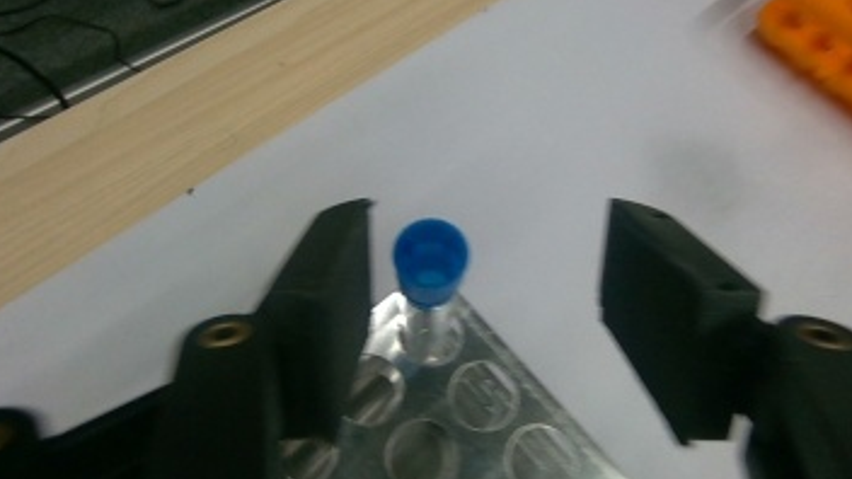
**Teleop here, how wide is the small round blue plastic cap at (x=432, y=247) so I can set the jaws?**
For the small round blue plastic cap at (x=432, y=247), the width is 0.6in.

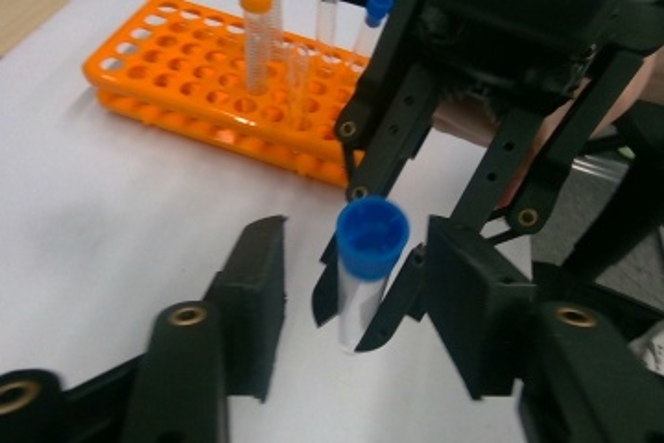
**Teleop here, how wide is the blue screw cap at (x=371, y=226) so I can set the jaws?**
For the blue screw cap at (x=371, y=226), the width is 0.6in.

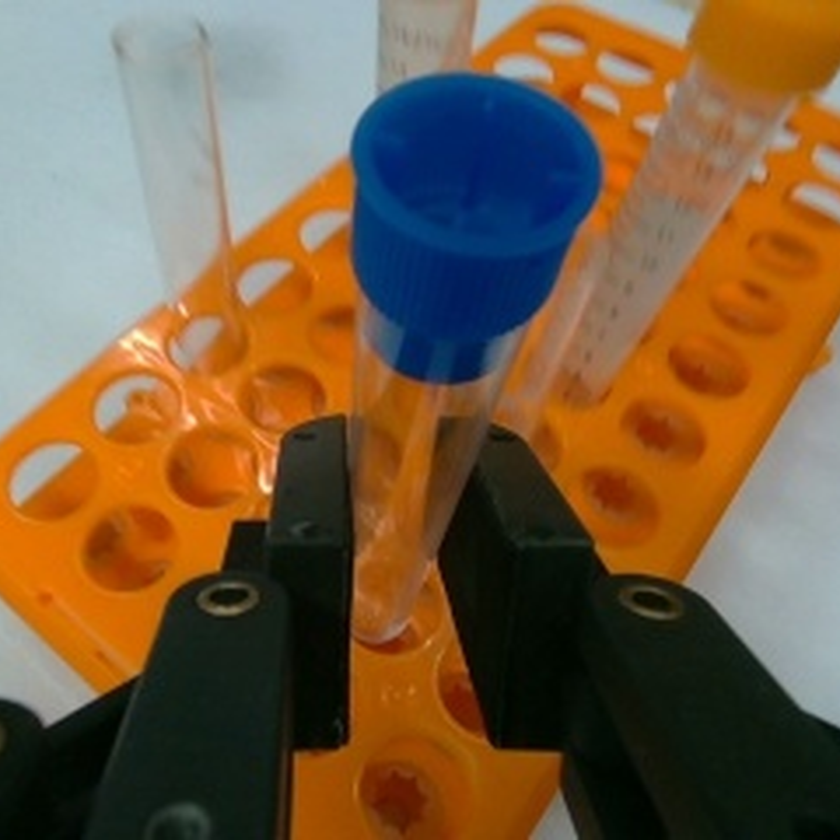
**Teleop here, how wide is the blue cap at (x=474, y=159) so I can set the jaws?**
For the blue cap at (x=474, y=159), the width is 0.6in.

